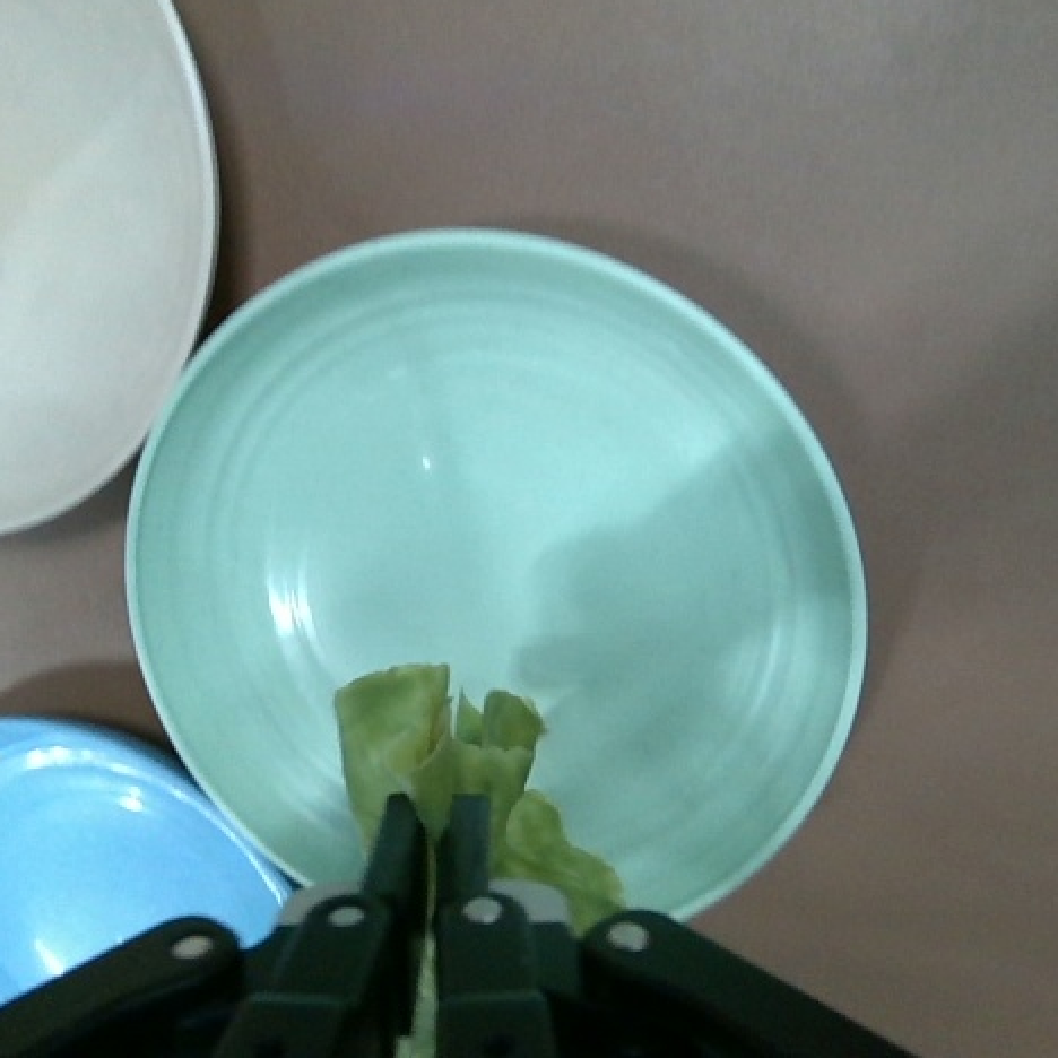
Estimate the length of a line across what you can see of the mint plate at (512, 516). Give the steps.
Actual size ≈ 20.1 cm
Edge pixels: (128, 530), (866, 602)
Size in the image = √((866 - 128)² + (602 - 530)²) = 742 px
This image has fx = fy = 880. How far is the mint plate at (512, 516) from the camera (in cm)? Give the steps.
Distance = focal length × actual size / size in the image = 880 × 20.1 / 742 = 23.8 cm
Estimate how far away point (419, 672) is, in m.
0.178
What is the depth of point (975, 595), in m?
0.227
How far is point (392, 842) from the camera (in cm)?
14.0
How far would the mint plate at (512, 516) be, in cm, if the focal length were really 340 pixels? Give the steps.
Distance = focal length × actual size / size in the image = 340 × 20.1 / 742 = 9.2 cm
